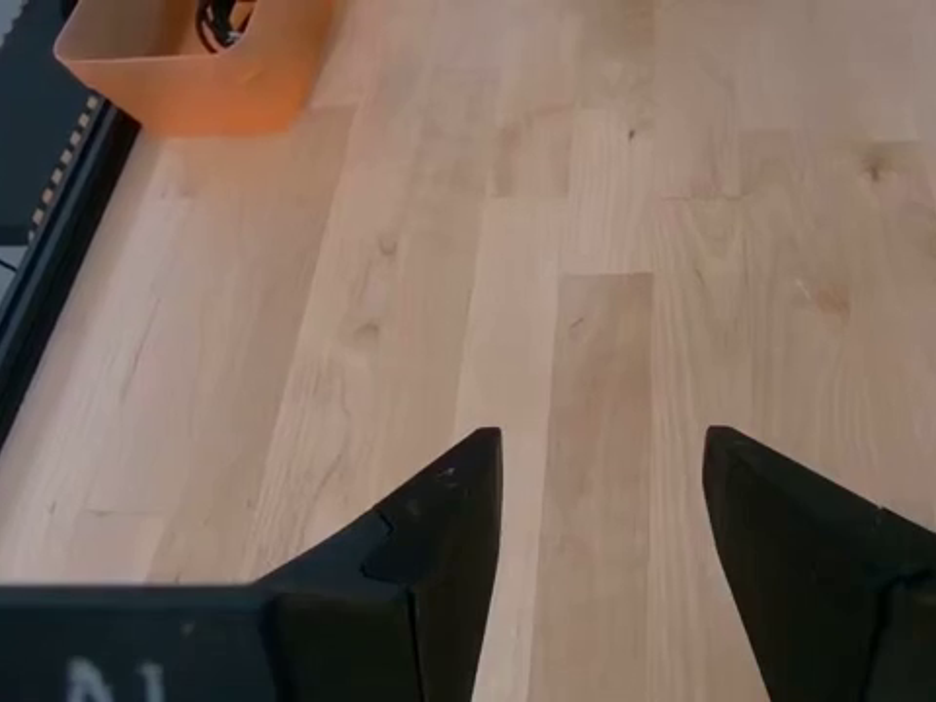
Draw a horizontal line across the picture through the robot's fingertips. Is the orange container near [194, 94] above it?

Yes.

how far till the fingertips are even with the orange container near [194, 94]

Ignoring sideways offset, the orange container near [194, 94] is ahead of the fingertips along the gripper's axis by 12.1 inches.

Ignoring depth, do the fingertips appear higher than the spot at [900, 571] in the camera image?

Yes.

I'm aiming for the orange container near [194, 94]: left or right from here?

To grasp the orange container near [194, 94], the jaws have to slide left.

